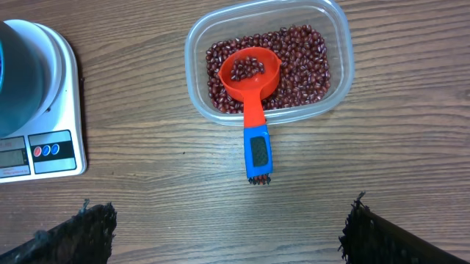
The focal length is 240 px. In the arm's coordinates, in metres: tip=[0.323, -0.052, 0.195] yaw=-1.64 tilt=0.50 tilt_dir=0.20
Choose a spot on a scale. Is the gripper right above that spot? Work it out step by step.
Scale: at (42, 149)
Spot straight below the gripper: (251, 179)
Gap right in the picture: about -0.294 m
Gap up in the picture: about 0.017 m
Picture right, in the arm's axes = (cos(yaw), sin(yaw)) = (cos(-1.64), sin(-1.64)) = (-0.069, -0.998)
Picture up, in the arm's axes = (-sin(yaw), cos(yaw)) = (0.998, -0.069)
Move = gap right * picture right + gap up * picture up = -0.294 * (-0.069, -0.998) + 0.017 * (0.998, -0.069) = (0.037, 0.292) m
Goal = tip + move = (0.323, -0.052) + (0.037, 0.292) = (0.360, 0.240) m
Distance to move = sqrt(0.037^2 + 0.292^2) = 0.294 m
Lined up (within 0.02 m)? 0.294 >= 0.02, so no
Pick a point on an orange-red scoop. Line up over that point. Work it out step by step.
Orange-red scoop: at (250, 90)
Spot straight below the gripper: (251, 179)
Gap right in the picture: about -0.004 m
Gap up in the picture: about 0.082 m
Picture right, in the arm's axes = (cos(yaw), sin(yaw)) = (cos(-1.64), sin(-1.64)) = (-0.069, -0.998)
Picture up, in the arm's axes = (-sin(yaw), cos(yaw)) = (0.998, -0.069)
Move = gap right * picture right + gap up * picture up = -0.004 * (-0.069, -0.998) + 0.082 * (0.998, -0.069) = (0.082, -0.002) m
Goal = tip + move = (0.323, -0.052) + (0.082, -0.002) = (0.405, -0.054) m
Distance to move = sqrt(0.082^2 + (-0.002)^2) = 0.082 m
Already lined up (within 0.02 m)? 0.082 >= 0.02, so no
